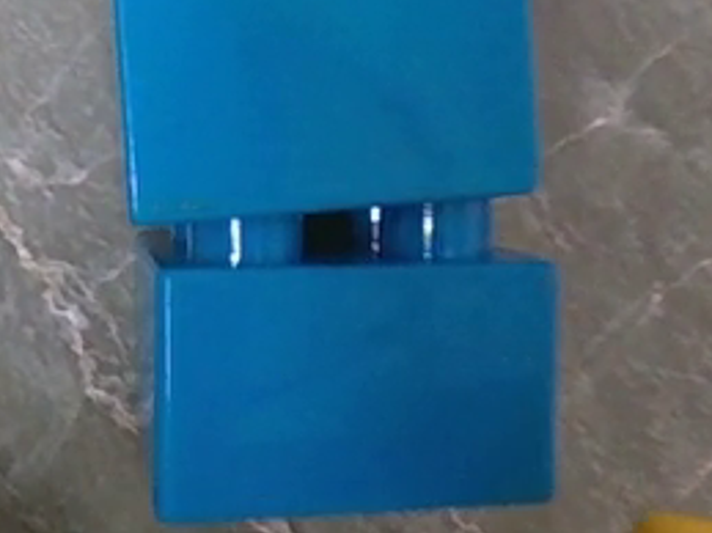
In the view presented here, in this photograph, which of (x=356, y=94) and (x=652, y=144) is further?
(x=652, y=144)

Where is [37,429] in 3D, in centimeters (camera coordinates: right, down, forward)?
(-3.2, 1.7, 10.8)

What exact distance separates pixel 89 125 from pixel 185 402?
38mm

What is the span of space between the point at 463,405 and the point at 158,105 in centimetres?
3.3

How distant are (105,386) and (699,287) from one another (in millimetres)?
66

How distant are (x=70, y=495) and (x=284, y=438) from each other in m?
0.038

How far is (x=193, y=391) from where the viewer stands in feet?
0.262

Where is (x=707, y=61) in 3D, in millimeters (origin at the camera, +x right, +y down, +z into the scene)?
(39, -23, 121)

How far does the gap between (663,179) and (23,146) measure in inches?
2.72

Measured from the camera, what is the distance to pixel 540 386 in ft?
0.284

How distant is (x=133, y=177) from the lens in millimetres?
76

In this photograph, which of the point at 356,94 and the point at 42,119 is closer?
the point at 356,94

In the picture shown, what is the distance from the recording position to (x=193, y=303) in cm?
7.9

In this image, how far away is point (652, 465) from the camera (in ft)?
0.411

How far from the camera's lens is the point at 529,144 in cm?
8.4

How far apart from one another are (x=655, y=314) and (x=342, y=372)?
0.053m

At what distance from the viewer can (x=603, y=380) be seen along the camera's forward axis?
0.403 feet

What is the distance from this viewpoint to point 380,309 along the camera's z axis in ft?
0.271

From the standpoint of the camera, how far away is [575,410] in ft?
0.401

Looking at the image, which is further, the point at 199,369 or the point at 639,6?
the point at 639,6

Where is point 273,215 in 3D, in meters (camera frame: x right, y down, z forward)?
(-0.006, -0.004, 0.080)
